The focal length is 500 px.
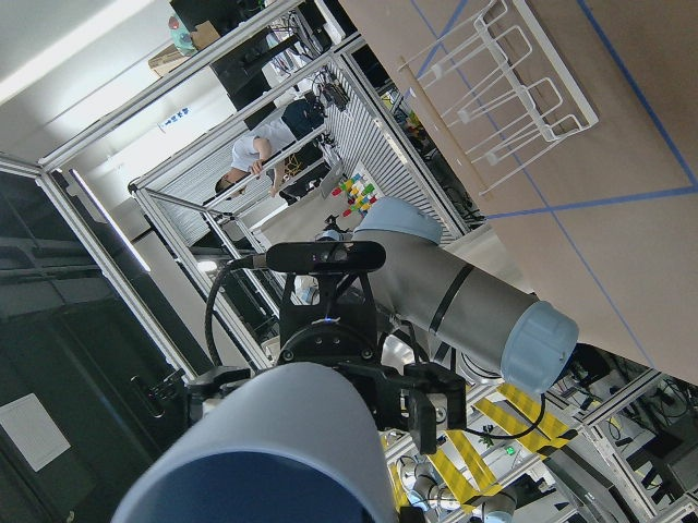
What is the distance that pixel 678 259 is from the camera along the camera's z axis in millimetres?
745

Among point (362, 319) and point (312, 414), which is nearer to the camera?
point (312, 414)

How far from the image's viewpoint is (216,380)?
0.322 metres

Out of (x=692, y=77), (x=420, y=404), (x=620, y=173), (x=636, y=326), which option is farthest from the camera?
(x=636, y=326)

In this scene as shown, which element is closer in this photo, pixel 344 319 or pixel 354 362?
pixel 354 362

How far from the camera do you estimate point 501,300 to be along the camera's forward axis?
471 mm

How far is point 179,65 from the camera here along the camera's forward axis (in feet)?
4.375

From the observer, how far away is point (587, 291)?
3.651ft

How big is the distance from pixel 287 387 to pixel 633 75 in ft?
2.047

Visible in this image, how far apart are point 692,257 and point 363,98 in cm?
150.0

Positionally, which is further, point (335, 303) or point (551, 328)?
point (551, 328)

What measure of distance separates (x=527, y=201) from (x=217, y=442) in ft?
3.497

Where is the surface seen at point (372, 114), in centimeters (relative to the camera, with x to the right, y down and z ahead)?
(9.3, -58.2, 201.9)

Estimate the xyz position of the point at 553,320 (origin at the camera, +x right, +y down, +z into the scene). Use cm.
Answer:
(18.7, 5.6, 46.2)

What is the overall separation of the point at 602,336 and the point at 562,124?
63.0 centimetres

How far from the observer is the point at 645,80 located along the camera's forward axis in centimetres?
58.5

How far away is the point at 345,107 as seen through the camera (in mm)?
2305

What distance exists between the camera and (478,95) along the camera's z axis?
96.4 cm

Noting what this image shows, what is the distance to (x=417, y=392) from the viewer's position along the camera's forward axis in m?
0.291

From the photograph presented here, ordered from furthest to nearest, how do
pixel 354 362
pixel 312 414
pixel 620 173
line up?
pixel 620 173 → pixel 354 362 → pixel 312 414

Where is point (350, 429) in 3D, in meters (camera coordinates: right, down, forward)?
(0.000, 0.050, 0.147)

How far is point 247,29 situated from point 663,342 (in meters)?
1.226

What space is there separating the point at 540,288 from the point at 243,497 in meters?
1.325
